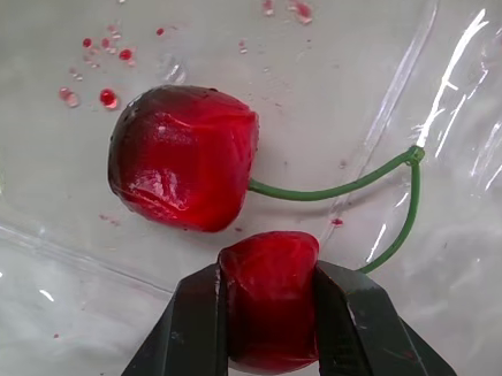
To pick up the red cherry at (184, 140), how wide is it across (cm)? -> That'd be about 2.9 centimeters.
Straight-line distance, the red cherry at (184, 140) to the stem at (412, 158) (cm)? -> I get 6.9 centimeters.
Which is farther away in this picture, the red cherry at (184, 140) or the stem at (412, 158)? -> The stem, it's more distant.
